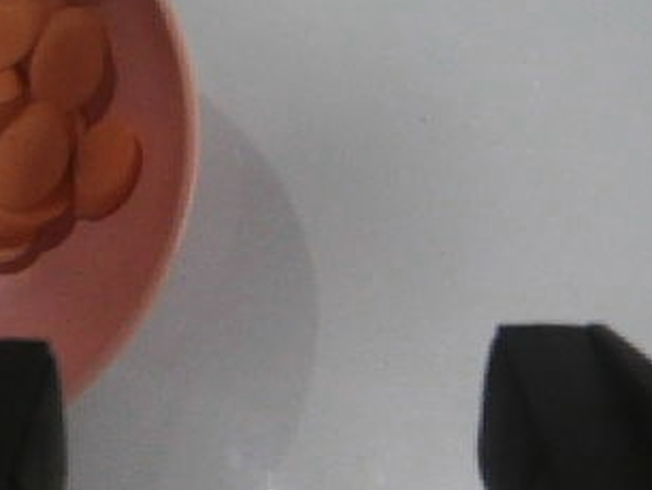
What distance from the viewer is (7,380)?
106 mm

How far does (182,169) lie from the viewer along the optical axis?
0.741 ft

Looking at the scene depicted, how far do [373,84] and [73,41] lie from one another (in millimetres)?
79

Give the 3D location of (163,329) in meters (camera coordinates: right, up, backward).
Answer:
(-0.042, -0.022, -0.271)

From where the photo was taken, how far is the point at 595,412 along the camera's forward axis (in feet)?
0.334

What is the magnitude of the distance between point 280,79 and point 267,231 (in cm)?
4.0

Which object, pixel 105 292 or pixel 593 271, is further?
pixel 593 271

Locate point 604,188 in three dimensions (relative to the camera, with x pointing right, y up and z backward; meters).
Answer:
(0.071, 0.015, -0.275)

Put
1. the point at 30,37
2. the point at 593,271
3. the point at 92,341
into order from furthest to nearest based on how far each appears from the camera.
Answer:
the point at 593,271 > the point at 30,37 > the point at 92,341

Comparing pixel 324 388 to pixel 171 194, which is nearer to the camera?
pixel 171 194

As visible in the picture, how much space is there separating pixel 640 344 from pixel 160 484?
0.409ft

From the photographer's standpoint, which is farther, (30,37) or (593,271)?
(593,271)

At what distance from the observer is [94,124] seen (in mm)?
258

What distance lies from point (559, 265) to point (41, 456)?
0.191m

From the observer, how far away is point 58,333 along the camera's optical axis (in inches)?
9.81

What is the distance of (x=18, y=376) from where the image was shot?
0.350 feet

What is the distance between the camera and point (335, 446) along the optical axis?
27.1cm

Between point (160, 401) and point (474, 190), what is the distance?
9.7 cm

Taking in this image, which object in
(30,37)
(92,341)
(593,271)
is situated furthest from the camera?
(593,271)

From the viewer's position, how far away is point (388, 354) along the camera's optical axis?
0.272 metres

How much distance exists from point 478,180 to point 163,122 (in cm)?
8.5

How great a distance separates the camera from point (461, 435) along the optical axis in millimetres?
272

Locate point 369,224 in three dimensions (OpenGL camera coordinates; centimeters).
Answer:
(1.1, 0.5, -27.4)
